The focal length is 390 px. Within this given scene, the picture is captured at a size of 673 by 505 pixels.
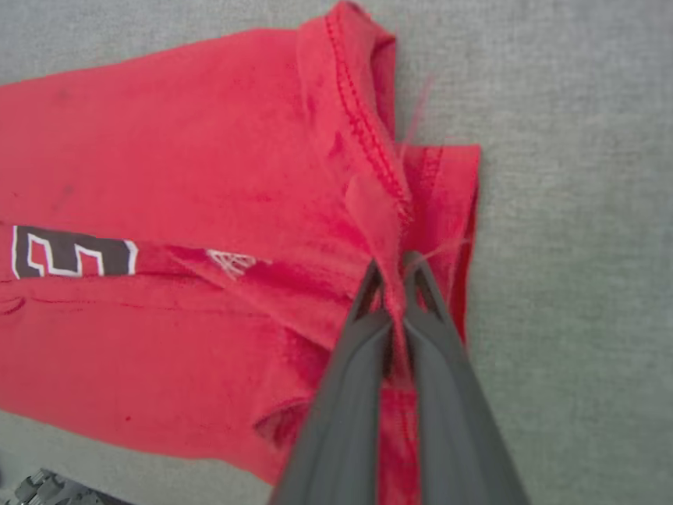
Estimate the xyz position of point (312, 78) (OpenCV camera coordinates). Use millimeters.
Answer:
(-7, -54, 118)

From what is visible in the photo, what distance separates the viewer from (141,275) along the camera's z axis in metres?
0.170

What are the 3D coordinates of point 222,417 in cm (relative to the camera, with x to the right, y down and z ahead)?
(-4.2, 6.2, 15.3)

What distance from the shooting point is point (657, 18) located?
99mm

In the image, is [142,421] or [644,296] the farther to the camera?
[142,421]

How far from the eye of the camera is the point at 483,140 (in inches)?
4.65

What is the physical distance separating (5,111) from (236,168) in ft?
0.465

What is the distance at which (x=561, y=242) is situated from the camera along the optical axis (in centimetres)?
11.0

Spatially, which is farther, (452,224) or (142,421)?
(142,421)

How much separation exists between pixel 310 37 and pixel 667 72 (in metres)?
0.110

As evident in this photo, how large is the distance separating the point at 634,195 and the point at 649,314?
3.6cm

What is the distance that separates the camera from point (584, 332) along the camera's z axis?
10.8 cm

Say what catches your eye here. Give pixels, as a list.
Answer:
- stitched hem [365, 136]

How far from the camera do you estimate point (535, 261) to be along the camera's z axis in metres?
0.113

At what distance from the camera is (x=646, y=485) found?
102mm

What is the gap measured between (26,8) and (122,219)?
0.517 ft

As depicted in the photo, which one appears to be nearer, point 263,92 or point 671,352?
point 671,352

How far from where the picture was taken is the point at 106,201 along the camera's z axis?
6.49 inches
